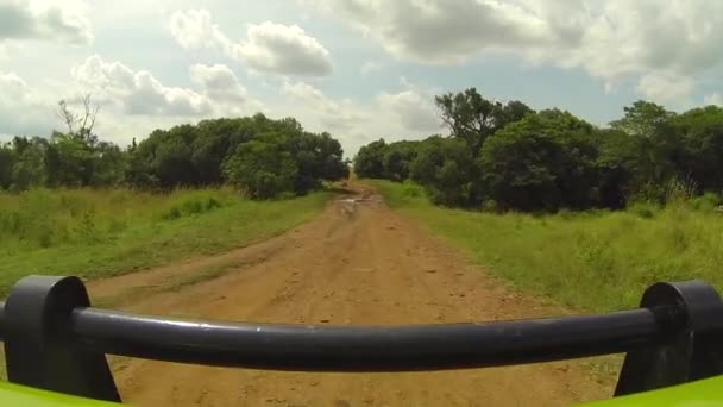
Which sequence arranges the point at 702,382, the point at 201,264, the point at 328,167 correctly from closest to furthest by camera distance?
the point at 702,382 → the point at 201,264 → the point at 328,167

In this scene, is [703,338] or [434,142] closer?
[703,338]

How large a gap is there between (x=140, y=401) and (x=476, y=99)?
57.6 m

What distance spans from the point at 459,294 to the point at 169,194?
18372 millimetres

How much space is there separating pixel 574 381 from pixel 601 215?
72.9ft

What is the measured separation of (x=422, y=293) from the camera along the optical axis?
26.0 ft

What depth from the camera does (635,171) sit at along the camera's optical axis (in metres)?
45.3

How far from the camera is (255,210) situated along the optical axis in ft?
70.6

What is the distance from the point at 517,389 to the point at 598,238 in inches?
346

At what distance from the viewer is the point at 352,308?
22.7 feet

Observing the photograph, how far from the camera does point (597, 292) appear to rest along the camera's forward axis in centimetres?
817

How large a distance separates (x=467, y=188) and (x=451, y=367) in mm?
45318

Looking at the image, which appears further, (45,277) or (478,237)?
(478,237)

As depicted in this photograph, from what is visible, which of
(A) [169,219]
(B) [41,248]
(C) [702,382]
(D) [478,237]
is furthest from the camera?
(A) [169,219]

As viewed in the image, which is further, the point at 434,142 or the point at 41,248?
the point at 434,142

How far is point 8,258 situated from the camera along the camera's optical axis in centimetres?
1045

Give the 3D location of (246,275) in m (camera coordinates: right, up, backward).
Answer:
(-1.65, -1.03, -9.16)

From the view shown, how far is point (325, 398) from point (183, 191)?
22340 millimetres

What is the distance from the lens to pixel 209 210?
21.5 meters

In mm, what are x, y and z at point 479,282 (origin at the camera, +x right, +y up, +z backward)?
(1671, -1117, -8992)

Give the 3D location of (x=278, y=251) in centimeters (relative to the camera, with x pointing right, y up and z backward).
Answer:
(-154, -90, -1185)

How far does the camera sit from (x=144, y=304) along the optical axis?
717cm

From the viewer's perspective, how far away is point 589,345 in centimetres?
143
